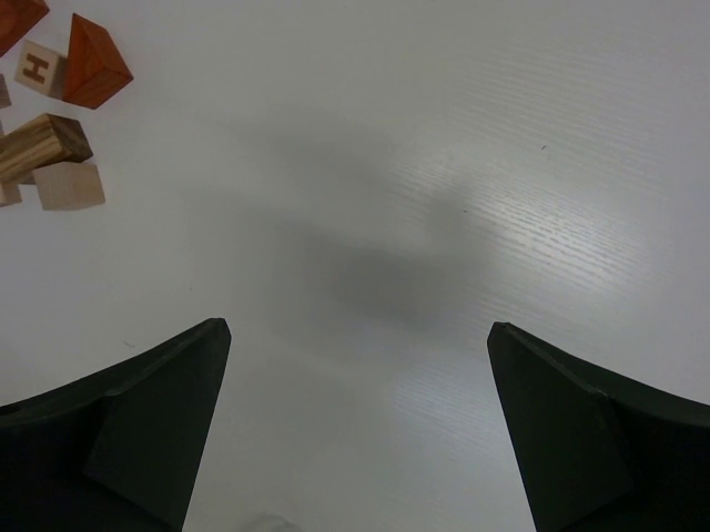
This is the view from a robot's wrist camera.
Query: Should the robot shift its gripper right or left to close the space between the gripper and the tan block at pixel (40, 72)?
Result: left
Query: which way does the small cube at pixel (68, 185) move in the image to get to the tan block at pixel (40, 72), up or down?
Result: up
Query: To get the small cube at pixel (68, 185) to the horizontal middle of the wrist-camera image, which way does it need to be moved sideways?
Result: right
